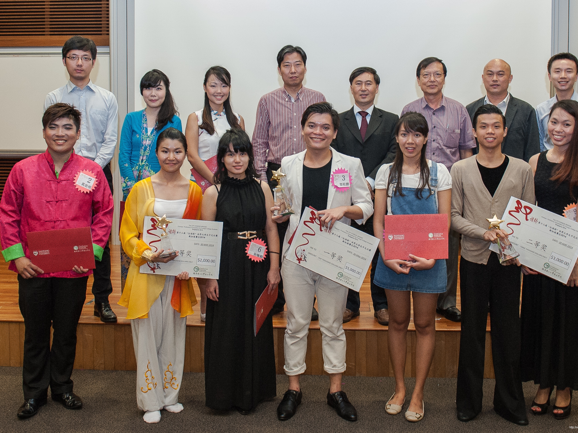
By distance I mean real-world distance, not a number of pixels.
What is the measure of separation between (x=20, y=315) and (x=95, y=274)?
0.60 metres

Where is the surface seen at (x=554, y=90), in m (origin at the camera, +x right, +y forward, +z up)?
(2.93, 4.98, 1.40)

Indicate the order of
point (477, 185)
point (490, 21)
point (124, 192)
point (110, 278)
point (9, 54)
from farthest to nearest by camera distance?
point (9, 54), point (490, 21), point (110, 278), point (124, 192), point (477, 185)

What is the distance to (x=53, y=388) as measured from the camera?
2.53 metres

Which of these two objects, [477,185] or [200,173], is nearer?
[477,185]

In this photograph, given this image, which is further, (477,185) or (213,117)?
(213,117)

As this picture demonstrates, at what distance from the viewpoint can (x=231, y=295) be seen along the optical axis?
238 centimetres

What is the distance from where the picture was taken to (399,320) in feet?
7.80

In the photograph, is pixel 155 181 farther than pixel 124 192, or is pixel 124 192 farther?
pixel 124 192

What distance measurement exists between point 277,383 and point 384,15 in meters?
3.98

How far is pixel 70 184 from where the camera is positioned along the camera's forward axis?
2423mm

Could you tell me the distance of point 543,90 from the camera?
4986 mm

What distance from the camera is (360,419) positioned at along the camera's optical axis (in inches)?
94.0

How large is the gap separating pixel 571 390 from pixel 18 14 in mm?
6801

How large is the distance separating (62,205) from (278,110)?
1.50 m

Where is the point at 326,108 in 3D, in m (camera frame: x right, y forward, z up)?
(0.19, 2.36, 0.55)

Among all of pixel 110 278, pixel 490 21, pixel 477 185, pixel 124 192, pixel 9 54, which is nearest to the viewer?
pixel 477 185

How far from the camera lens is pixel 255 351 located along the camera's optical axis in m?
2.41

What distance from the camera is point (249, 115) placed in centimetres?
525

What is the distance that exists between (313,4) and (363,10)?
550 millimetres

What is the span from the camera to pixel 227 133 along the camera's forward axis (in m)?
2.38

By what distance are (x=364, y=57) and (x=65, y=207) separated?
3.69 meters

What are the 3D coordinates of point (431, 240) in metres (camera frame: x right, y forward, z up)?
(0.69, 2.20, -0.12)
